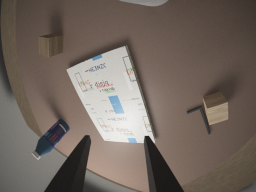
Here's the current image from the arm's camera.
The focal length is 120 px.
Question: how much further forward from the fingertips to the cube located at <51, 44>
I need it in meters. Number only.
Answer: 0.118

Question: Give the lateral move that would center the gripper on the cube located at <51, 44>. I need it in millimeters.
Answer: 137 left

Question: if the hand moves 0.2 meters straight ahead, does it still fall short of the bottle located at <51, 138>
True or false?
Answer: False

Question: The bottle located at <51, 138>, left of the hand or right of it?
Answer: left

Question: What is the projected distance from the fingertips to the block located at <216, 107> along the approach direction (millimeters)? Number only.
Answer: 17

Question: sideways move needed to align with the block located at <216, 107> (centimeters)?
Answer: 14.8 right

